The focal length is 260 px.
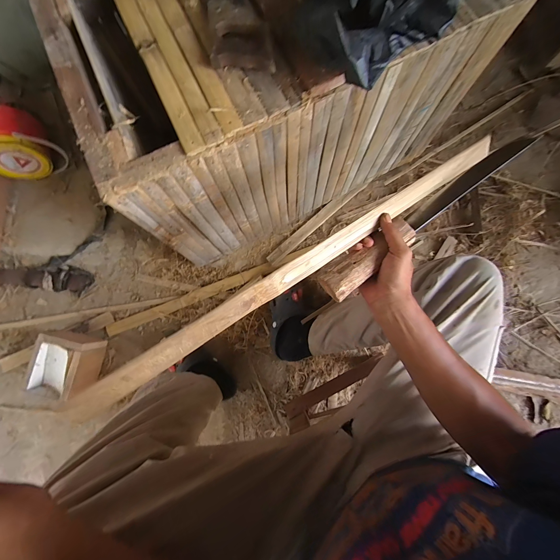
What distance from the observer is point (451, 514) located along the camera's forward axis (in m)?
0.237

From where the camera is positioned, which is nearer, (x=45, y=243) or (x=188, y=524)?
(x=188, y=524)

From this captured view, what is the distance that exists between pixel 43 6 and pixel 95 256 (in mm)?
568

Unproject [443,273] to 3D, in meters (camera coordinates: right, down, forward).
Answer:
(0.314, -0.012, 0.503)

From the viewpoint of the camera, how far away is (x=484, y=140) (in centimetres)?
40.8

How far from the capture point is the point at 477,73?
53.9cm

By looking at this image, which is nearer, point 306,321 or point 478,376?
point 478,376

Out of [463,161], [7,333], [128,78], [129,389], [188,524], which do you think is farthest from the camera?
[7,333]

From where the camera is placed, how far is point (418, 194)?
1.276 ft

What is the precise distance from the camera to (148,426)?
43.9 centimetres

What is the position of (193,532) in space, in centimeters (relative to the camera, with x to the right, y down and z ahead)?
(-10.5, 30.6, 31.7)

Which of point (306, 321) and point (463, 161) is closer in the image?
point (463, 161)

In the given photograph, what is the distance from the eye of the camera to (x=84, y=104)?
421mm

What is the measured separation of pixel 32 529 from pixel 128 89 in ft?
2.654

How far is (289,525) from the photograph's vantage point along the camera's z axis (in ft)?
1.218

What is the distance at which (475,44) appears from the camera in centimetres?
46.3

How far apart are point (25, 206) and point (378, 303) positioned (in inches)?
43.05

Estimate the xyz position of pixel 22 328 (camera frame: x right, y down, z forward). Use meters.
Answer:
(-0.777, 0.145, 0.789)

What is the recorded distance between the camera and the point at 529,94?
2.712 feet

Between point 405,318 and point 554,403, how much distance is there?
78.8cm

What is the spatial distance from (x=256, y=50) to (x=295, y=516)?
68.9cm

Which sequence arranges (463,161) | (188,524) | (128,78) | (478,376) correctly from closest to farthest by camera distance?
(188,524)
(478,376)
(463,161)
(128,78)

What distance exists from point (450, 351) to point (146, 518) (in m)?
0.420
